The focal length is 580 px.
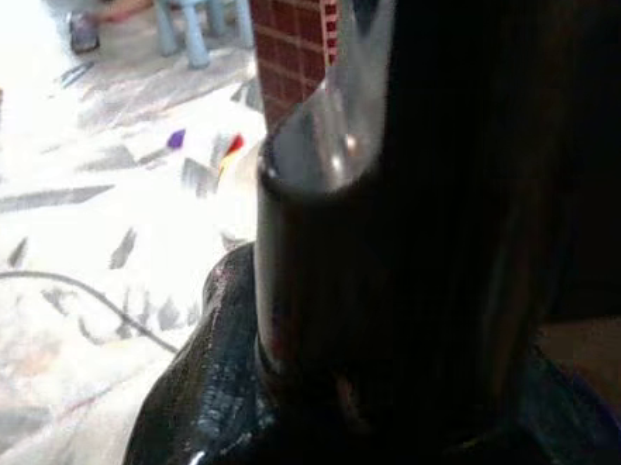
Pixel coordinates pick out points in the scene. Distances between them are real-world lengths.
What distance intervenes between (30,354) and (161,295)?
11.55 inches

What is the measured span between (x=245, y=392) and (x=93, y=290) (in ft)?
4.412

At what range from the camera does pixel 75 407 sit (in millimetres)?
1067

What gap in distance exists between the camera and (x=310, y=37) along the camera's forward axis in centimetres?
71.6

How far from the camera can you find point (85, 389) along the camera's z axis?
1098 mm

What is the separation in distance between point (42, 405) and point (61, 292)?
31.1 centimetres

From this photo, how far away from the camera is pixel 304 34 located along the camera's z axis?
0.724 metres

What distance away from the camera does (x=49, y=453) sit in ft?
3.281

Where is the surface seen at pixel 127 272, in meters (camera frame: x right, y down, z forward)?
(-0.435, 0.095, 1.347)

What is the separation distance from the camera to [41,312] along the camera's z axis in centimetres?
127.2

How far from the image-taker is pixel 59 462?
984 millimetres

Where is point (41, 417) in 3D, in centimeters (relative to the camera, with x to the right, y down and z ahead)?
(-50.7, 34.9, 105.7)

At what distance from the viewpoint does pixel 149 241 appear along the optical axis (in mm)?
1426

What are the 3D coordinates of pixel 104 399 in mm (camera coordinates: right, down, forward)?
(-394, 319, 1077)

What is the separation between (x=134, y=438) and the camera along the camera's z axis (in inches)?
2.47
